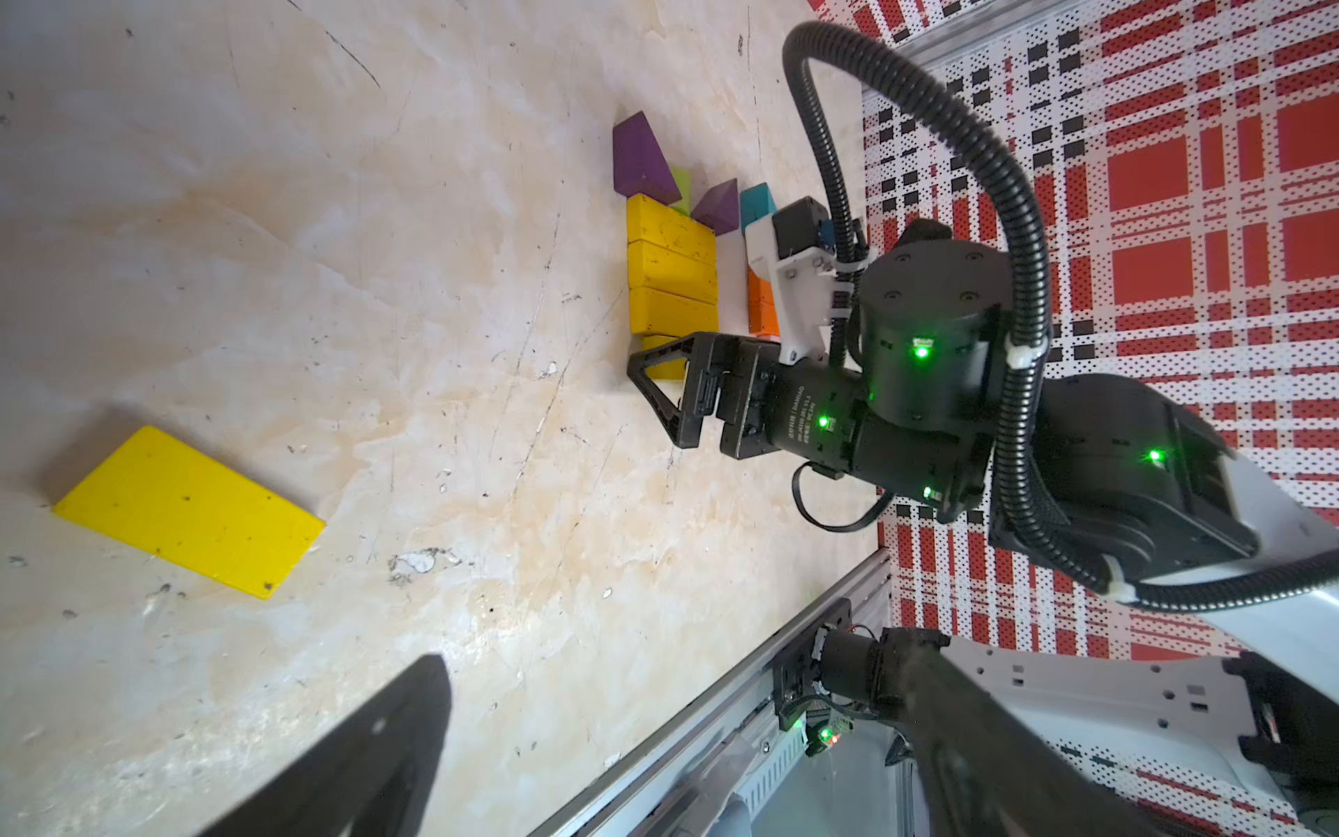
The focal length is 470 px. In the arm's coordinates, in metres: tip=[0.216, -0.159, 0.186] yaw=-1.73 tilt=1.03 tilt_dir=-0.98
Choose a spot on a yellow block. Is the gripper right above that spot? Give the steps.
Yellow block: pixel (160, 498)
Going straight down, the gripper lands at: (369, 581)
Gap right in the image ≈ -0.065 m
Gap up in the image ≈ 0.034 m
Image right, in the arm's axes = (cos(yaw), sin(yaw)) = (cos(-1.73), sin(-1.73)) = (-0.159, -0.987)
Image up, in the arm's axes = (-sin(yaw), cos(yaw)) = (0.987, -0.159)
Move = gap right * image right + gap up * image up = -0.065 * (-0.159, -0.987) + 0.034 * (0.987, -0.159) = (0.044, 0.059) m
Goal = tip + move = (0.216, -0.159) + (0.044, 0.059) = (0.260, -0.100) m
Length of the move = sqrt(0.044^2 + 0.059^2) = 0.074 m
Lined up (within 0.02 m)? 0.074 >= 0.02, so no
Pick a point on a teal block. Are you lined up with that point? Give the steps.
Teal block: pixel (755, 199)
Going straight down, the gripper lands at: (369, 581)
Gap right in the image ≈ 0.283 m
Gap up in the image ≈ 0.287 m
Image right, in the arm's axes = (cos(yaw), sin(yaw)) = (cos(-1.73), sin(-1.73)) = (-0.159, -0.987)
Image up, in the arm's axes = (-sin(yaw), cos(yaw)) = (0.987, -0.159)
Move = gap right * image right + gap up * image up = 0.283 * (-0.159, -0.987) + 0.287 * (0.987, -0.159) = (0.238, -0.325) m
Goal = tip + move = (0.216, -0.159) + (0.238, -0.325) = (0.454, -0.484) m
Length of the move = sqrt(0.238^2 + (-0.325)^2) = 0.403 m
Lined up (within 0.02 m)? 0.403 >= 0.02, so no
